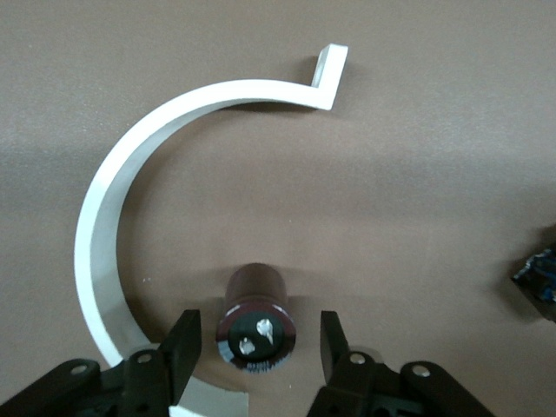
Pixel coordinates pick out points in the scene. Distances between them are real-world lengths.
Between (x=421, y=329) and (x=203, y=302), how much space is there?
0.115m

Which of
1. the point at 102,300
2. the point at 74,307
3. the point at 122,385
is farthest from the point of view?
the point at 74,307

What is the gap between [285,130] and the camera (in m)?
0.158

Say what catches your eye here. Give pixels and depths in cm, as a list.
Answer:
- capacitor [258,319]: 12.5 cm
- white curved bracket [102,218]: 13.9 cm

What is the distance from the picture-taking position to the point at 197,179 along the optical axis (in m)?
0.158

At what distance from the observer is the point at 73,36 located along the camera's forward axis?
14.6 centimetres

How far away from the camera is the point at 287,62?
0.153 meters

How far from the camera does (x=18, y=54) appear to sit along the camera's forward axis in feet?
0.480

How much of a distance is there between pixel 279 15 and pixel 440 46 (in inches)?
3.00

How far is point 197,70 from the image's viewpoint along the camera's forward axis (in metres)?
0.151

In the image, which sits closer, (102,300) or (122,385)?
(122,385)

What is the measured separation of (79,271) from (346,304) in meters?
0.124

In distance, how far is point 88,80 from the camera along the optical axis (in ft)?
0.490

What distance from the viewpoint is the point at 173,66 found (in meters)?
0.151

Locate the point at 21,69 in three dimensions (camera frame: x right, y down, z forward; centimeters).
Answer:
(-11.4, -6.3, 14.7)

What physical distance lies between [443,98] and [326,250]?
3.62 inches

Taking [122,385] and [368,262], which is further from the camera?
[368,262]

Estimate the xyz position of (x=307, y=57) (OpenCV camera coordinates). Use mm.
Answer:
(12, -70, 153)
